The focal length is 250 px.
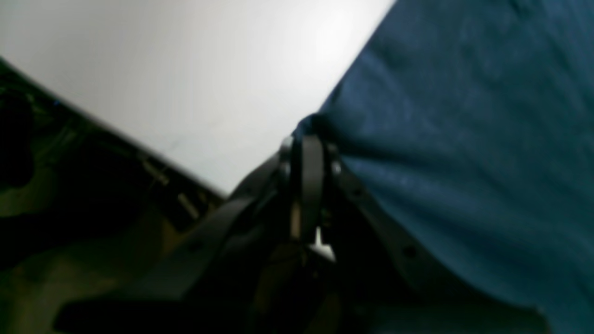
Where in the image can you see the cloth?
(464, 139)

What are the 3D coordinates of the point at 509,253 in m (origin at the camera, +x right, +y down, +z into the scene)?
(0.124, 0.050, 0.148)

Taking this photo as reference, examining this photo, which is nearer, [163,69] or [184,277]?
[184,277]

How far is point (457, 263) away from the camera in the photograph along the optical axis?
0.490 ft

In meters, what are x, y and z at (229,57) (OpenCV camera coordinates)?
(-0.040, -0.062, 0.140)

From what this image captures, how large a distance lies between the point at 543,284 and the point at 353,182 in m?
0.153

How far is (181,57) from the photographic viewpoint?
0.447 ft

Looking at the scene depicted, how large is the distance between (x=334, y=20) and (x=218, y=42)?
6.8 centimetres

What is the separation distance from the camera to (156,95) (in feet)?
0.443

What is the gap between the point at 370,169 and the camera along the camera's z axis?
0.148 meters

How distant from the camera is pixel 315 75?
145mm

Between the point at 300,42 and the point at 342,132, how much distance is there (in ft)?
0.187

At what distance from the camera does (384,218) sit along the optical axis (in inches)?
2.95

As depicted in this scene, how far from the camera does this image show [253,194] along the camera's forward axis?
84 millimetres

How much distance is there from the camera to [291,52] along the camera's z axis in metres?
0.144
